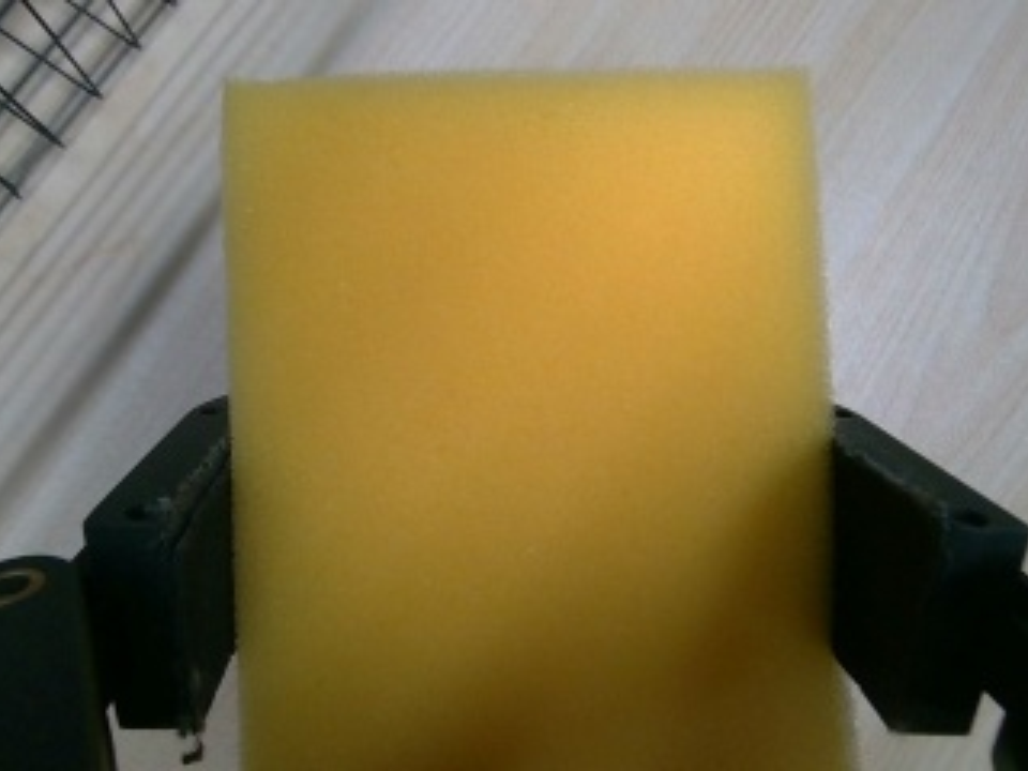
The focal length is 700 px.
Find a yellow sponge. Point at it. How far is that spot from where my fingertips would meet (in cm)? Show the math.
Where the fingertips would meet: pixel (512, 432), depth: about 11.4 cm
Yellow sponge: pixel (531, 409), depth: about 7.7 cm
Ahead = object depth - fingertip depth = 7.7 - 11.4 = -3.7 cm
Right of the fingertips: about -0.1 cm
Down from the fingertips: about -0.5 cm
Total distance = sqrt(ahead^2 + right^2 + down^2) = sqrt((-3.7)^2 + (-0.1)^2 + (-0.5)^2) = 3.7 cm
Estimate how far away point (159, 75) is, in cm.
15.2
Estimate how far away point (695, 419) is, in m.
0.08
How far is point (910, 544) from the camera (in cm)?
7.0
